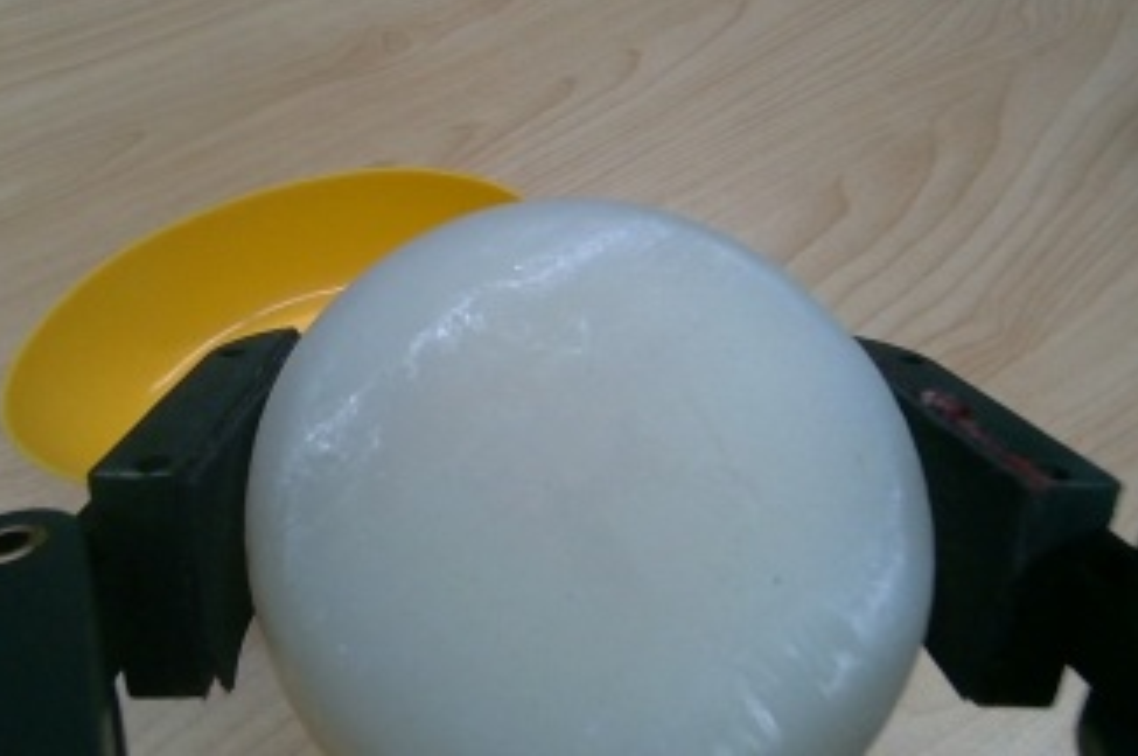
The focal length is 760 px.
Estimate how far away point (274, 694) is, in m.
0.18
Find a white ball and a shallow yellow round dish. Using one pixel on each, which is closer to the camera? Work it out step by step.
White ball: at (590, 523), depth ≈ 6.5 cm
Shallow yellow round dish: at (239, 274), depth ≈ 19.2 cm
Compare the depths: 6.5 < 19.2
Answer: white ball
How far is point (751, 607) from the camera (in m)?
0.06
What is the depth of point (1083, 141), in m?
0.29
